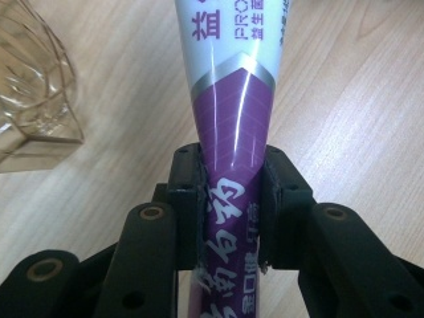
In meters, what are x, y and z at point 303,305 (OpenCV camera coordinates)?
(0.053, 0.086, 0.171)

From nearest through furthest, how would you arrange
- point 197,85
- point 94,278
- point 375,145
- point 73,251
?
point 94,278, point 197,85, point 73,251, point 375,145

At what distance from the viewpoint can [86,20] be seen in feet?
0.574

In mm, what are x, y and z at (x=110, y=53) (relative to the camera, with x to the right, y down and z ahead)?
(-63, -65, 174)

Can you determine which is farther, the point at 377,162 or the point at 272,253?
the point at 377,162

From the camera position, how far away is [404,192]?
0.183 metres

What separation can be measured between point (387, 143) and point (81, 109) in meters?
0.192

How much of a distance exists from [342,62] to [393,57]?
35mm

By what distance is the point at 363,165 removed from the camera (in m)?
0.182

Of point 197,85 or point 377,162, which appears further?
point 377,162

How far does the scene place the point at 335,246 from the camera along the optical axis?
62 mm

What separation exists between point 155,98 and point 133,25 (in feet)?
0.160

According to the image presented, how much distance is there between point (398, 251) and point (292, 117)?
10.4 cm

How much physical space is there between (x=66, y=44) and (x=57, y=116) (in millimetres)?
49

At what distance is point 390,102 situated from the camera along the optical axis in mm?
187

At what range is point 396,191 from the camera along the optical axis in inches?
7.18

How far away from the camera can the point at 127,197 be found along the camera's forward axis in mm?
169

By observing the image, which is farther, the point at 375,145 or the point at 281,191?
the point at 375,145

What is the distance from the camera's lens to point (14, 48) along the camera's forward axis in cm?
10.8

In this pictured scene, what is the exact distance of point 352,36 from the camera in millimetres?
189

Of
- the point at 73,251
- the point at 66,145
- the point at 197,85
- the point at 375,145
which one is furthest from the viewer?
the point at 375,145

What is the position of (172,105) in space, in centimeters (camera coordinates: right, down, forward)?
(-2.4, -3.3, 17.5)

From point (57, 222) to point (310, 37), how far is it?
0.194 meters
